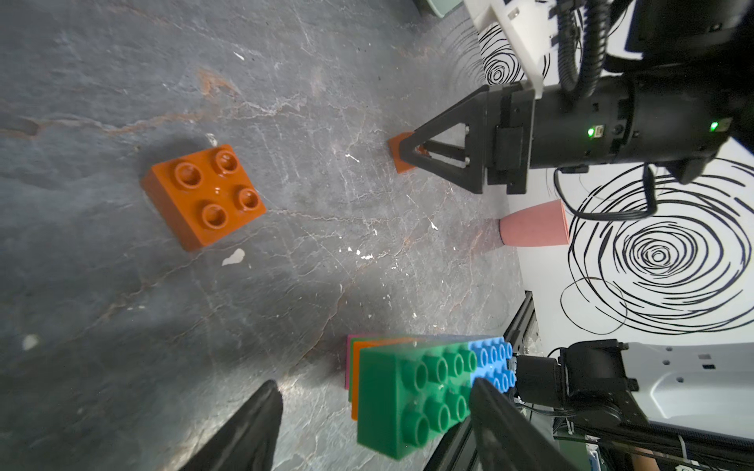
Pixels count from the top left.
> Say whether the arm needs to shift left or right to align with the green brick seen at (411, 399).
Right, that's it.
